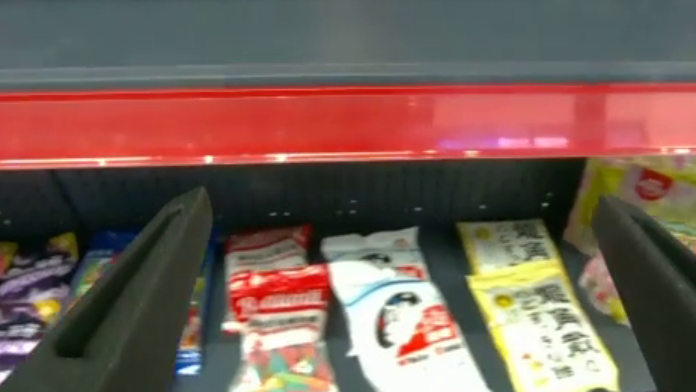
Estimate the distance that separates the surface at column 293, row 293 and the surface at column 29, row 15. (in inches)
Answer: Approx. 13.6 in
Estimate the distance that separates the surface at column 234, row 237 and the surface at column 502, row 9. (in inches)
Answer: Approx. 17.3 in
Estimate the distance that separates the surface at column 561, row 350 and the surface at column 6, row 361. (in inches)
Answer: Approx. 22.5 in
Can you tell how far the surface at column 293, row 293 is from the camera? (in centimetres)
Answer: Approx. 54.6 cm
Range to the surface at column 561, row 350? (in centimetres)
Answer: Approx. 50.1 cm
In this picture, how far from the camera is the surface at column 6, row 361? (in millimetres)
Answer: Approx. 510 mm
